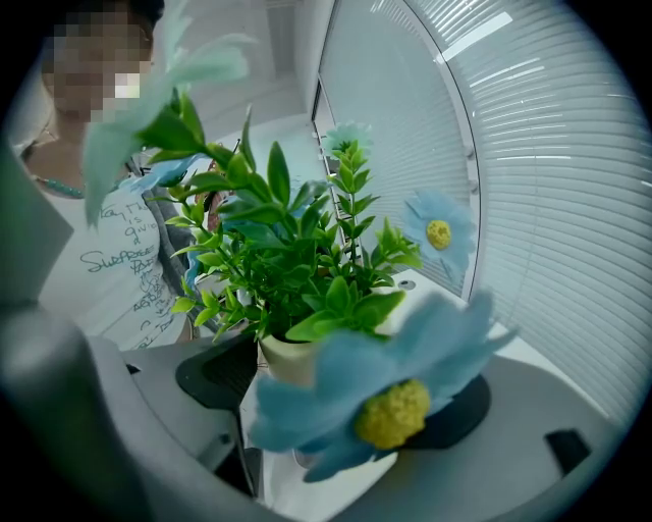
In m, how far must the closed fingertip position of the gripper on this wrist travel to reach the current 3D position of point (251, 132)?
2.77

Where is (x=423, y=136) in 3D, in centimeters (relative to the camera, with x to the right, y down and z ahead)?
(35.6, -44.8, 41.9)

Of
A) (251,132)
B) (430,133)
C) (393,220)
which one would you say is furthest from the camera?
(251,132)

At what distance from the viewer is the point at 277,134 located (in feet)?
6.04

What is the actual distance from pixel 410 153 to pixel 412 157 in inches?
0.83

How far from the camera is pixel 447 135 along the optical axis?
32.8cm

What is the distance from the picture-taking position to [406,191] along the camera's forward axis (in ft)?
2.08

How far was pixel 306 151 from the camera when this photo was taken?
1.99 metres

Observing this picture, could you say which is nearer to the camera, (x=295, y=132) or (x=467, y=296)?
(x=467, y=296)

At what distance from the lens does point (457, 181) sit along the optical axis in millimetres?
371

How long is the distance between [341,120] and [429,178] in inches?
37.29

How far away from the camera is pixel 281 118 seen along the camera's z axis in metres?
1.77

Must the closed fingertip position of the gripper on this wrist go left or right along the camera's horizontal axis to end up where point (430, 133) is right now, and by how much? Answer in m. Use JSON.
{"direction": "right", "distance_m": 0.370}

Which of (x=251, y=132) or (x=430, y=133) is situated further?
(x=251, y=132)

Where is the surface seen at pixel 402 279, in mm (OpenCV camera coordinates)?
(312, 86, 584)

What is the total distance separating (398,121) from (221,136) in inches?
102.14

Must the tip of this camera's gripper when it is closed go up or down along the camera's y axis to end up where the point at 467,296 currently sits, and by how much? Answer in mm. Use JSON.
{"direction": "down", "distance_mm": 81}

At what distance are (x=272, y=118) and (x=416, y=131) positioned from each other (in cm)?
234.5

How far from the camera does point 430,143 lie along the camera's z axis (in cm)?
40.6

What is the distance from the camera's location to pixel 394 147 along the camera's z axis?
591 millimetres

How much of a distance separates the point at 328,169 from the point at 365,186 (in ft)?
4.52

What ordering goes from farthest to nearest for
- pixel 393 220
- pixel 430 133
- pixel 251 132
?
pixel 251 132 → pixel 393 220 → pixel 430 133

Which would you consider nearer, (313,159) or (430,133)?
(430,133)

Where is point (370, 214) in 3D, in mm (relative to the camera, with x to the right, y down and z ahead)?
(330, -328, 1100)

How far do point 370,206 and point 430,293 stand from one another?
2.532 feet

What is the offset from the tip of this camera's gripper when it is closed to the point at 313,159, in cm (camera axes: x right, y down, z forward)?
(-17.9, -151.3, 193.5)

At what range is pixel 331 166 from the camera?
6.911 ft
